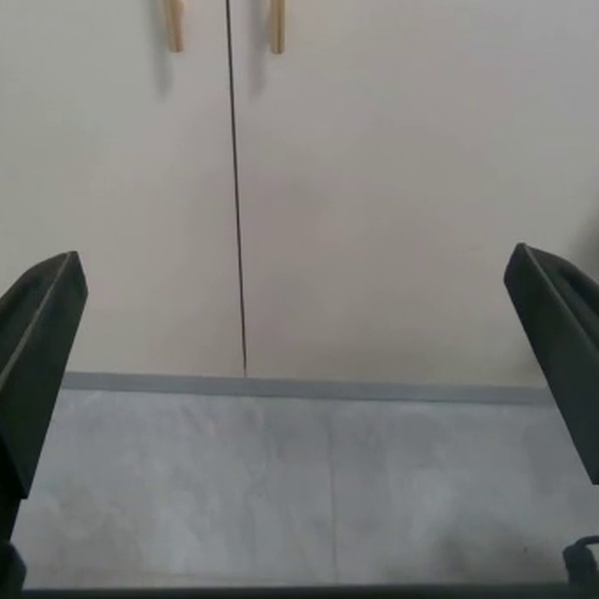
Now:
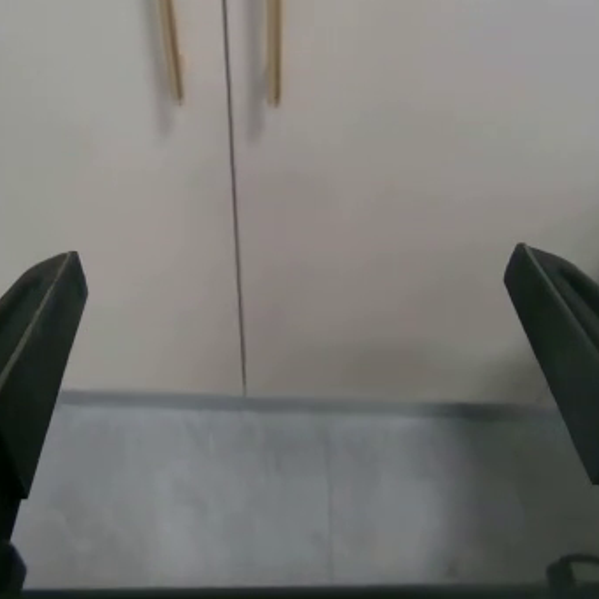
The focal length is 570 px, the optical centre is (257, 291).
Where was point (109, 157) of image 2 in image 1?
[104, 120]
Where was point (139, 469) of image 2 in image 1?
[136, 456]
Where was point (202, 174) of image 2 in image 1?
[201, 139]
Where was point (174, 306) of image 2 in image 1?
[172, 282]
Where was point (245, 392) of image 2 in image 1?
[245, 375]
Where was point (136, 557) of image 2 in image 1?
[132, 545]
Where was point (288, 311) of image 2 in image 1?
[291, 288]
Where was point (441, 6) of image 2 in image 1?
out of view
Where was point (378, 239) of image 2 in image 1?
[384, 210]
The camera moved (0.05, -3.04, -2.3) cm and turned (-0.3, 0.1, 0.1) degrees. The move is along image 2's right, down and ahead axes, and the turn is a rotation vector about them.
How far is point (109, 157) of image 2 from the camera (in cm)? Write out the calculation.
In image 1: (104, 120)
Lens distortion: small
Without the rotation = (104, 120) rotated by (0.3, -0.1, -0.1) degrees = (102, 117)
Parallax in y = 117 - 157 = -40 px
Pixels from centre = 117 - 291 = -174 px
Depth = (focal length * move down - pixels from centre * move ahead) / parallax = (570 * (-3.04) - (-174) * (-2.3)) / (-40) = (-1732.8 - 400.2) / (-40) = -2133 / (-40) = 53.3 cm
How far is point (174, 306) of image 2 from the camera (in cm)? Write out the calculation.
In image 1: (172, 282)
Lens distortion: small
Without the rotation = (172, 282) rotated by (0.3, -0.1, -0.1) degrees = (171, 279)
Parallax in y = 279 - 306 = -27 px
Pixels from centre = 279 - 291 = -12 px
Depth = (focal length * move down - pixels from centre * move ahead) / parallax = (570 * (-3.04) - (-12) * (-2.3)) / (-27) = (-1732.8 - 27.6) / (-27) = -1760.4 / (-27) = 65.2 cm
